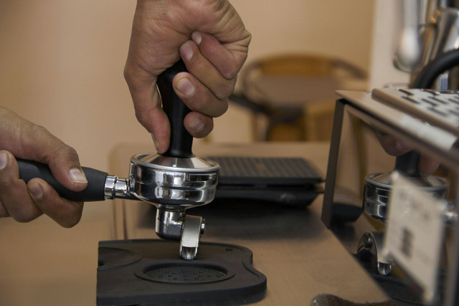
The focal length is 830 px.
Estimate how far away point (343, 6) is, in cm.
339.7
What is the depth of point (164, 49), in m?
0.827
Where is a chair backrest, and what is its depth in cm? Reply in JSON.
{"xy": [295, 74], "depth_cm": 313.7}
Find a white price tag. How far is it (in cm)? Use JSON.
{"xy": [415, 232], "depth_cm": 56.6}
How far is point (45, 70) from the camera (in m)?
2.851
